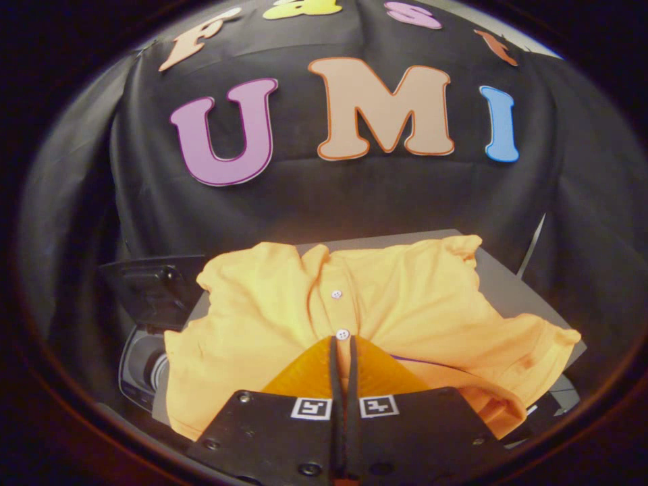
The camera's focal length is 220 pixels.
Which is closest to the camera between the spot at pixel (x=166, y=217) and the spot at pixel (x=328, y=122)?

the spot at pixel (x=328, y=122)

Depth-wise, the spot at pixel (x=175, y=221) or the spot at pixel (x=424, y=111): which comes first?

the spot at pixel (x=424, y=111)

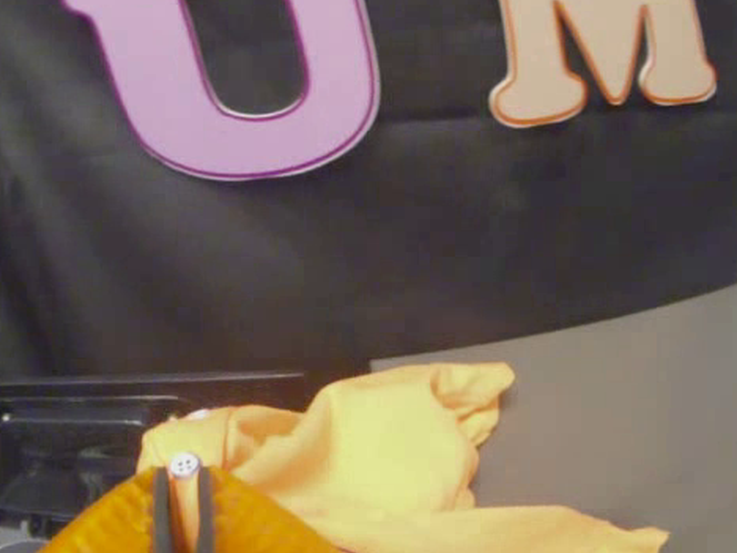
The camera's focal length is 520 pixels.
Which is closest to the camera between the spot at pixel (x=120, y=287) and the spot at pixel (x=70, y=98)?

the spot at pixel (x=70, y=98)

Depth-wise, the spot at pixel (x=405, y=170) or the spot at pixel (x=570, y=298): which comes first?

the spot at pixel (x=405, y=170)

